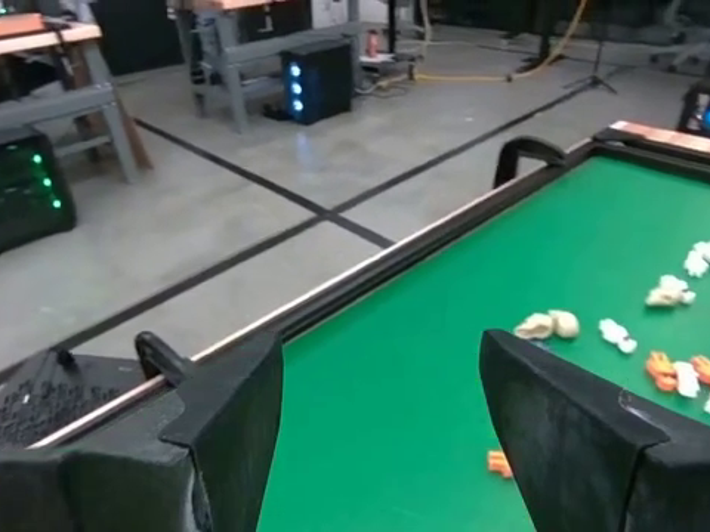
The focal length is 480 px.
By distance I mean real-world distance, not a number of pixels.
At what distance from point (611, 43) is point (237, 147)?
3.38 metres

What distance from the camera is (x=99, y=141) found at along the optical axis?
2.55m

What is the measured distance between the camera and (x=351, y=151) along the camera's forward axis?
9.253ft

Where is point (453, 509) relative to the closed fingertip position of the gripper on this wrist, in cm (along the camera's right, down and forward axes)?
(6.1, 14.8, 22.0)

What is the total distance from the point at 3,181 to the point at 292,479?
220.6 centimetres

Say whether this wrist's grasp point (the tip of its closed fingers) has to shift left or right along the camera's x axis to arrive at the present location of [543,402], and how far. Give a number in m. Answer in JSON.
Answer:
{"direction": "right", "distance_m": 0.025}

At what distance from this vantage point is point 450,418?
1.275ft

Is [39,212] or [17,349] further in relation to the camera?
[39,212]

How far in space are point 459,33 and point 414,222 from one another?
12.245 feet

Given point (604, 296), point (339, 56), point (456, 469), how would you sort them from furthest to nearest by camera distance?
point (339, 56)
point (604, 296)
point (456, 469)

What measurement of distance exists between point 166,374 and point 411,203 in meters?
1.94

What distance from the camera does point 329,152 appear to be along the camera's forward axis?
2828mm

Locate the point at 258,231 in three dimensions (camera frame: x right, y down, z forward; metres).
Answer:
(-0.427, -0.152, 2.091)

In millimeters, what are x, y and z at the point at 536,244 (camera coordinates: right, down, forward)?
(214, -25, 574)

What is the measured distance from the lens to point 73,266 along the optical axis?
1975 mm

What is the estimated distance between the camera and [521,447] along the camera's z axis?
0.290 feet

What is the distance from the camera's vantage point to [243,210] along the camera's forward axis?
228.0 cm

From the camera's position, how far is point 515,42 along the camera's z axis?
4.59m

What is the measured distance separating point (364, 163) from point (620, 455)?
8.748ft

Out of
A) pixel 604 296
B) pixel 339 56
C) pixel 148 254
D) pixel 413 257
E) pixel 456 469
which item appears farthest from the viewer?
pixel 339 56

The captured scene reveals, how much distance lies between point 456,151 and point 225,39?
1632 mm

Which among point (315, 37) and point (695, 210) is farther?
point (315, 37)

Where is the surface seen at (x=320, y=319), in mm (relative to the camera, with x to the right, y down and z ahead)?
(-37, 56, 498)

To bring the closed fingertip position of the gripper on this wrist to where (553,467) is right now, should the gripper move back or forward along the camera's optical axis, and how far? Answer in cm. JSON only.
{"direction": "back", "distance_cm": 3.2}

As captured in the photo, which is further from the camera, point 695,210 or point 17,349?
point 17,349

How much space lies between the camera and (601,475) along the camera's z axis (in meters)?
0.07

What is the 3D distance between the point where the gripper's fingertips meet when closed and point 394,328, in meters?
0.38
